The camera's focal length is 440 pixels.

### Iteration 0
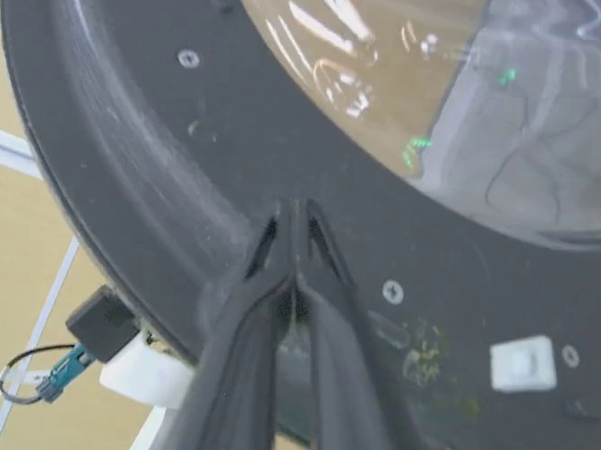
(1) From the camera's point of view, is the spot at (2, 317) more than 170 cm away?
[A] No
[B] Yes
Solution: [A]
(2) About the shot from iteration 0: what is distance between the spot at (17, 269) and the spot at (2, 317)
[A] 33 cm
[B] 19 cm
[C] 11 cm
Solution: [C]

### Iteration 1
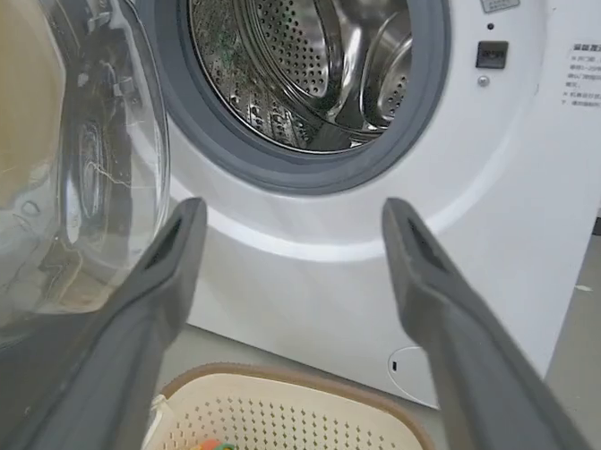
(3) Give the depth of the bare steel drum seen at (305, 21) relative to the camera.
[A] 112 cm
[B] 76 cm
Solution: [B]

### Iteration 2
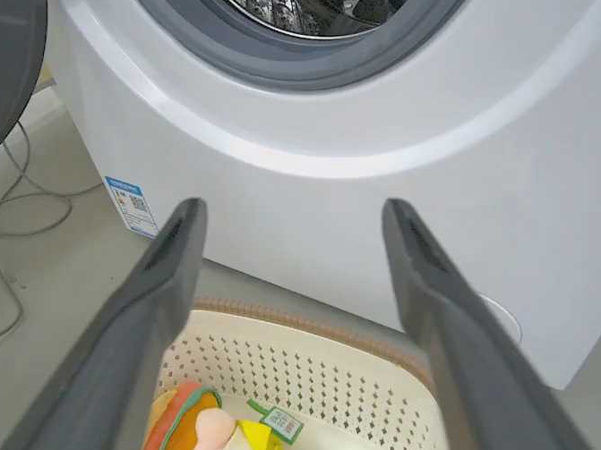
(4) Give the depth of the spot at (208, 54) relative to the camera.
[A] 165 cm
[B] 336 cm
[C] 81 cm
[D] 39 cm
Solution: [D]
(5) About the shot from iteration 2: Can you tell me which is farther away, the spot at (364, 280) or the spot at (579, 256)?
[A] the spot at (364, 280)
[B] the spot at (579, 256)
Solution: [A]

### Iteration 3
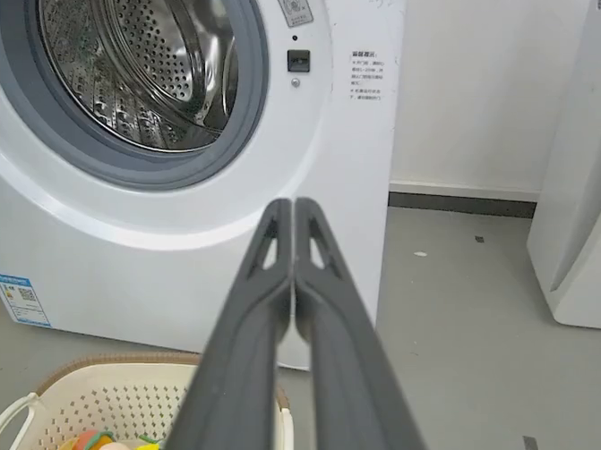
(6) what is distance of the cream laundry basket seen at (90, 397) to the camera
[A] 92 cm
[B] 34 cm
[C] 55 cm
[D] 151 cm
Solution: [C]
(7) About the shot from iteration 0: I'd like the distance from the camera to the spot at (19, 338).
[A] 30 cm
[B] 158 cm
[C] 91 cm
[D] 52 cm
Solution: [C]
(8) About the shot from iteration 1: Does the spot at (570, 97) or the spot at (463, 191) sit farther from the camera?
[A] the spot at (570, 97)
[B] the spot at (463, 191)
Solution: [B]
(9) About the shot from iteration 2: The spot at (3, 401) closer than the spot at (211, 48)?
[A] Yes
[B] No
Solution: [B]
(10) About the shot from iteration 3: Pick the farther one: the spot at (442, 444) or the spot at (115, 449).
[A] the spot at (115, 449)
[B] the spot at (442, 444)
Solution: [B]
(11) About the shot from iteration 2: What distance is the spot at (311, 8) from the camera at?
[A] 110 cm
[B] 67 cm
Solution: [B]
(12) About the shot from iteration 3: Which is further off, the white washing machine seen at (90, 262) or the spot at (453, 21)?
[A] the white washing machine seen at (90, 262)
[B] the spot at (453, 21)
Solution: [B]
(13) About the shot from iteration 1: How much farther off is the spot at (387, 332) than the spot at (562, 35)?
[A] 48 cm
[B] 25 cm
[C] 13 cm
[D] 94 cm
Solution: [B]
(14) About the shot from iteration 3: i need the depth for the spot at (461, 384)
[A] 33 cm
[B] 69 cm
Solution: [B]
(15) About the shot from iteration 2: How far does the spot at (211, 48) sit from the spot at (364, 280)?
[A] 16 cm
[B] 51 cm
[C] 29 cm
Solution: [C]
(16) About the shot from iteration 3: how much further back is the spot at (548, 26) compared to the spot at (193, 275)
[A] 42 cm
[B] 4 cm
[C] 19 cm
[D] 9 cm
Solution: [C]
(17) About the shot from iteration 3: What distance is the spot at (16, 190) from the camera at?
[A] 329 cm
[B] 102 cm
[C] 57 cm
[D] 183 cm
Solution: [C]
